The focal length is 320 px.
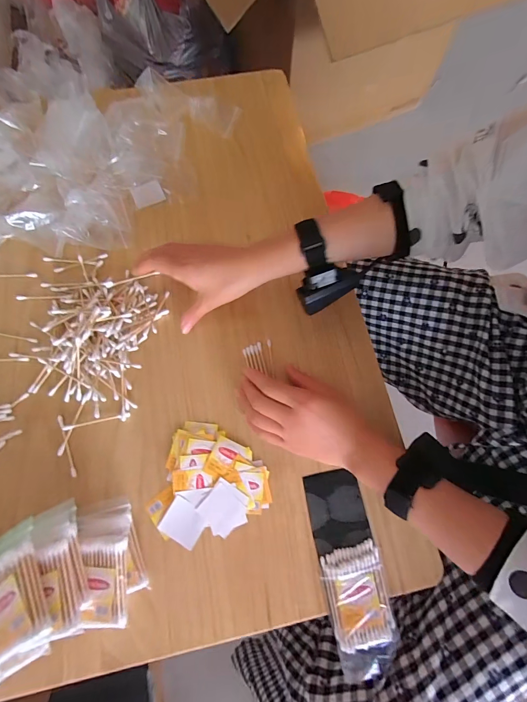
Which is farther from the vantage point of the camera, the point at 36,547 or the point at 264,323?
the point at 264,323

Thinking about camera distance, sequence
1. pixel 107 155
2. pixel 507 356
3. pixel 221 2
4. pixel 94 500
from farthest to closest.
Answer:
1. pixel 221 2
2. pixel 107 155
3. pixel 507 356
4. pixel 94 500

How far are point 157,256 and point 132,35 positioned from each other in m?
1.237

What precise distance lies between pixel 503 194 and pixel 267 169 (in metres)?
0.345

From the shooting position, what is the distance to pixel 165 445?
37.5 centimetres

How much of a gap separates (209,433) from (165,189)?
0.357m

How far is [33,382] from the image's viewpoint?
1.287 ft

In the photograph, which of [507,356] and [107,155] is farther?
[107,155]

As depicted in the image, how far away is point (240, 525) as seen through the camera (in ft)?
1.146

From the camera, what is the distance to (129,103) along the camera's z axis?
515 mm

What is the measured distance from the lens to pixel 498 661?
0.970ft

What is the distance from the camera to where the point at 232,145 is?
50.5 centimetres

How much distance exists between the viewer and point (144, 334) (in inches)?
15.74

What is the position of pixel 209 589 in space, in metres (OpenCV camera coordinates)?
(-0.054, 0.241, 0.333)

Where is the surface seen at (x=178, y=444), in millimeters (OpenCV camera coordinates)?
(-95, 105, 368)

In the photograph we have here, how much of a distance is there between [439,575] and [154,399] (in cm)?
36.2

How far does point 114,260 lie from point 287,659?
21.51 inches

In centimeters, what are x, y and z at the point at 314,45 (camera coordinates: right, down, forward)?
(15.7, -92.8, 96.8)

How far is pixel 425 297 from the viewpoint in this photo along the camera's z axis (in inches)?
16.81

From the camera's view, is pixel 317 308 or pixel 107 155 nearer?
pixel 317 308

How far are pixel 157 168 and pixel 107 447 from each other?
0.396m

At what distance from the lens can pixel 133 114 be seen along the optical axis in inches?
19.50

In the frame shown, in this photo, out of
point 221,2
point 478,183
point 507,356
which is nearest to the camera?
point 478,183
